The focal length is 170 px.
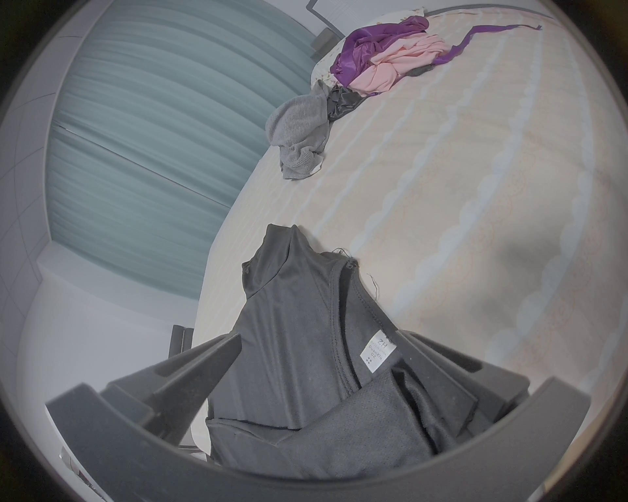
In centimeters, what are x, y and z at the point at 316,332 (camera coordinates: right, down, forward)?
(0.3, 8.9, 17.4)

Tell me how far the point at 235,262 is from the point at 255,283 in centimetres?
25.4

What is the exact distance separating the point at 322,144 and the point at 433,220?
1.027 ft

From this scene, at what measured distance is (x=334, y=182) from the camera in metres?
0.255

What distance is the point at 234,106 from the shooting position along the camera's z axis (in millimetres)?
1004

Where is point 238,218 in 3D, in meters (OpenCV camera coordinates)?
(-0.352, -0.154, 0.756)

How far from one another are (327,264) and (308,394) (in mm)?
142

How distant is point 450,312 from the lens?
95 millimetres

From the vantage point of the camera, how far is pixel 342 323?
0.156 meters

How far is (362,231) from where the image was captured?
183 millimetres

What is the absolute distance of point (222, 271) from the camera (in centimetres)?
63.9

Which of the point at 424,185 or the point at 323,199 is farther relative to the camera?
the point at 323,199

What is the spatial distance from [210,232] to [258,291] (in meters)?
1.696

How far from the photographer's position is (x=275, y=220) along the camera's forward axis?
378 millimetres

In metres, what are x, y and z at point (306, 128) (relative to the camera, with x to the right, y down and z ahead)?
(-0.014, -0.266, 0.320)

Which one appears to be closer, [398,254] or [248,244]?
[398,254]

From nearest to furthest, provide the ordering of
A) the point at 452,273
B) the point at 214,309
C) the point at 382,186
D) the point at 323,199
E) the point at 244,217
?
the point at 452,273, the point at 382,186, the point at 323,199, the point at 214,309, the point at 244,217

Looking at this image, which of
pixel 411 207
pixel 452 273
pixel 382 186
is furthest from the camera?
pixel 382 186

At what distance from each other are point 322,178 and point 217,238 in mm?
1225

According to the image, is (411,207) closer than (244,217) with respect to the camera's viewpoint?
Yes

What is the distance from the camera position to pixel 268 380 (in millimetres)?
201

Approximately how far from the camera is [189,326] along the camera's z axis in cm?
191.0

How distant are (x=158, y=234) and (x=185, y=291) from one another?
3.358 feet
